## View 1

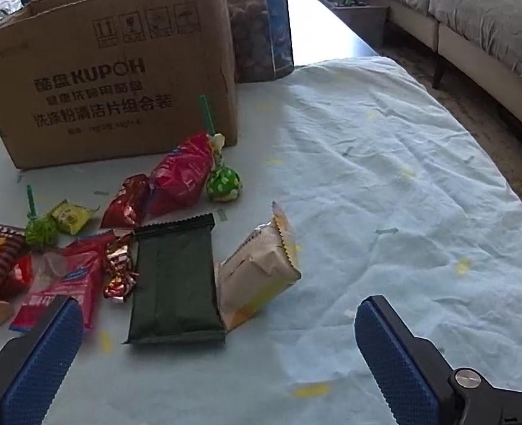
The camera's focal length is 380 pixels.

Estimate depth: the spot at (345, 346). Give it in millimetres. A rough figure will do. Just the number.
180
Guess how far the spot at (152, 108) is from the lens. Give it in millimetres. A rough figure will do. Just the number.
295
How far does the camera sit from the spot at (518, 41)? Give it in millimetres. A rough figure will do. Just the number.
681
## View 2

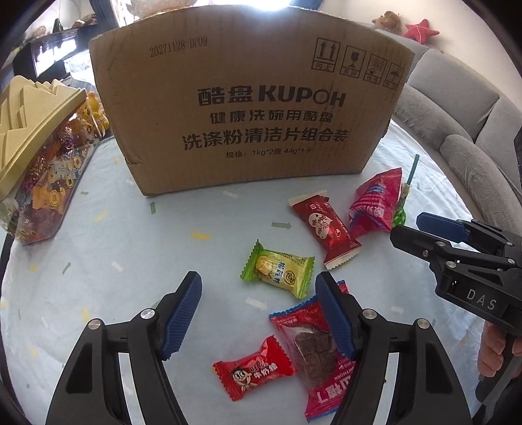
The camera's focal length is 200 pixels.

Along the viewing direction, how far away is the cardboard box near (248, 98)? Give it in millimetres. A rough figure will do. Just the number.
110
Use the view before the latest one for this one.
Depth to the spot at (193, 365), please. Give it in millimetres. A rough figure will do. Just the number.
178
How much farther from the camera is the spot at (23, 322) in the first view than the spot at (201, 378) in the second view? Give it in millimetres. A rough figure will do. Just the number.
92
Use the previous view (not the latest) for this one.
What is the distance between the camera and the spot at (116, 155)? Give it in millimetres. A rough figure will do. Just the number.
328
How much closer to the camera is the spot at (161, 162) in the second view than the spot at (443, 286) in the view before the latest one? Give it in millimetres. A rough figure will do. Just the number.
59
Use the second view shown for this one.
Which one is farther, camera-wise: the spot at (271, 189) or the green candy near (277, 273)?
spot at (271, 189)
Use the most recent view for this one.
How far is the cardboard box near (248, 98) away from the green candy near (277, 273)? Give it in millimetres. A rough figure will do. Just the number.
112
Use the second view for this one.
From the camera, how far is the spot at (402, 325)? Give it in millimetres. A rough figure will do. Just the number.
64
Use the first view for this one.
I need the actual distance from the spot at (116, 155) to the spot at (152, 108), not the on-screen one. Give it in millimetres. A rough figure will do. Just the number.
64
